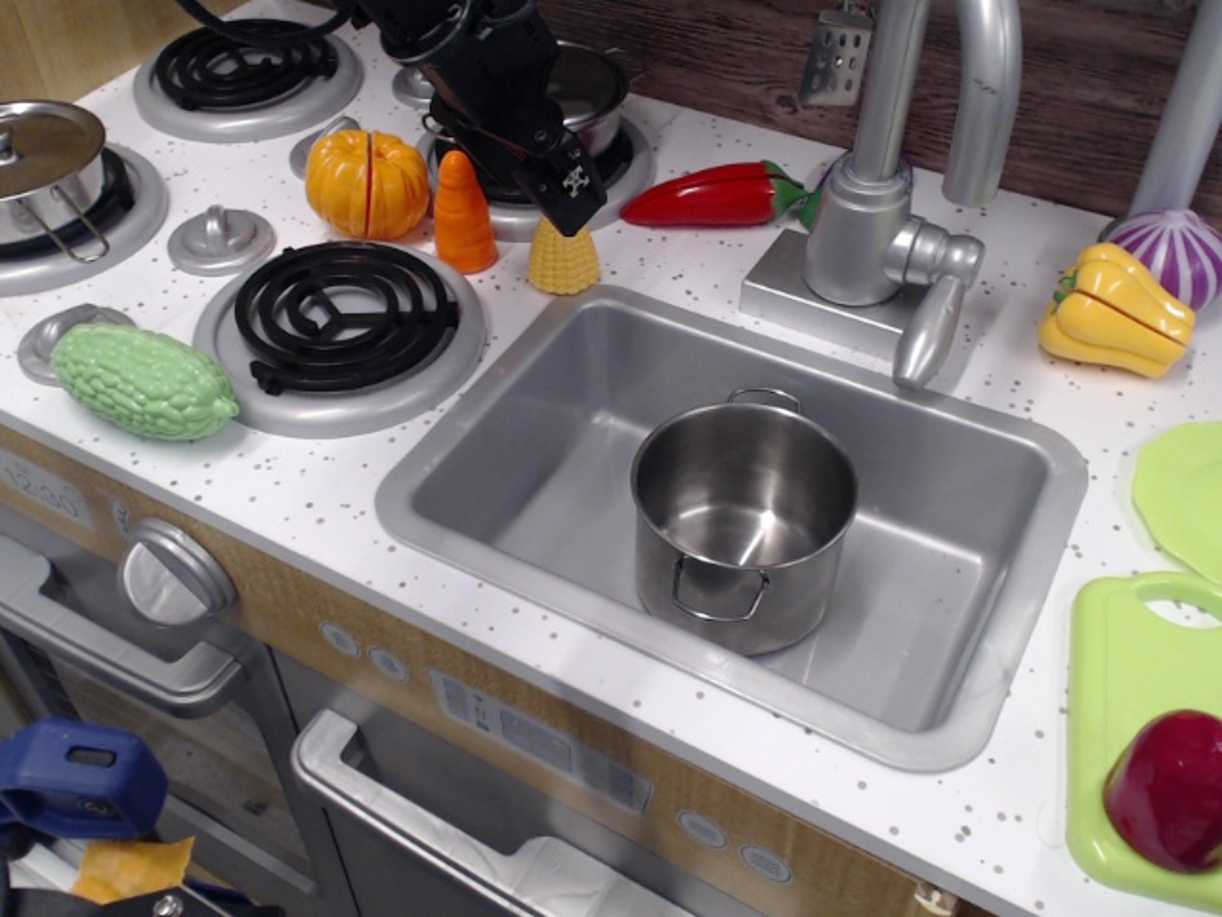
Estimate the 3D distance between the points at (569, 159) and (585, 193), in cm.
3.7
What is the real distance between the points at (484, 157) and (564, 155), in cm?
8.4
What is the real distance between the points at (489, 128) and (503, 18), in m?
0.043
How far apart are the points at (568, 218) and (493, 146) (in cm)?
6.7
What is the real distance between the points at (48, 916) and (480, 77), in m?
0.331
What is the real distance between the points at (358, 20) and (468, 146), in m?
0.100
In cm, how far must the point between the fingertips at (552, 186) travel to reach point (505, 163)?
2.9
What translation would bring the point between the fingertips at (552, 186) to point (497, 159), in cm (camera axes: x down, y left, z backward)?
-1.4, 2.6, -0.7
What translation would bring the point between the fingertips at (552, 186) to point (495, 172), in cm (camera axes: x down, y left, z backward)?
-0.9, 2.7, -1.0
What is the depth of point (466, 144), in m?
0.525
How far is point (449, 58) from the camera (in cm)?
44.5
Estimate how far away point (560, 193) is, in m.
0.483
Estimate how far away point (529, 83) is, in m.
0.474
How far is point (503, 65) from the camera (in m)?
0.463
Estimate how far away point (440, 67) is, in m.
0.446
